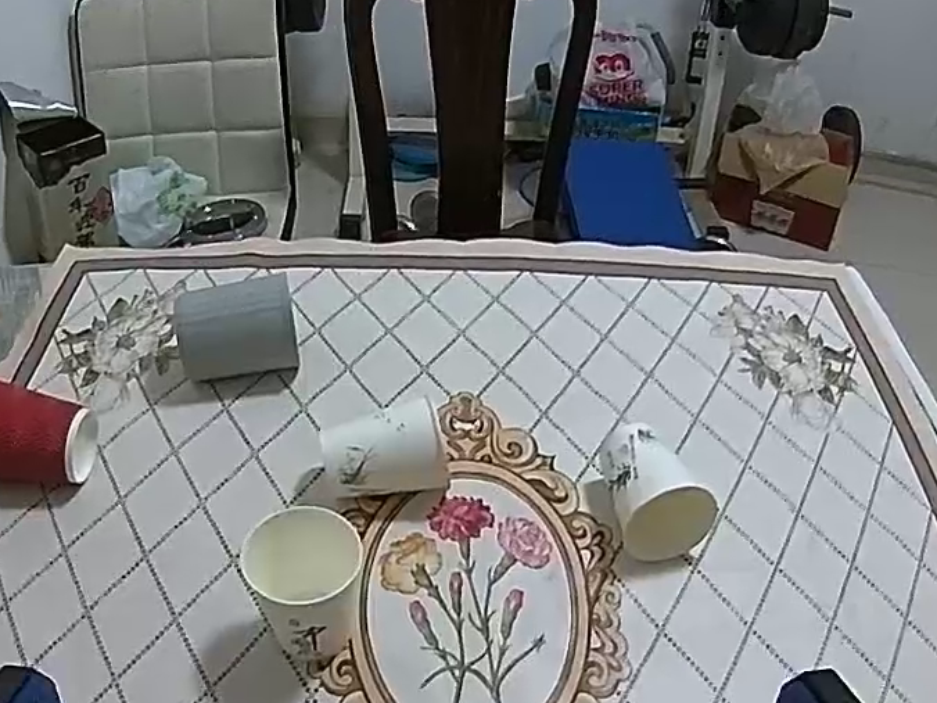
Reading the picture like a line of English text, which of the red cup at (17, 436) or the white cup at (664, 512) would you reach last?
the white cup
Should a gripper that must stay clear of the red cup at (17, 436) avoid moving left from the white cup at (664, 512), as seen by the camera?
yes
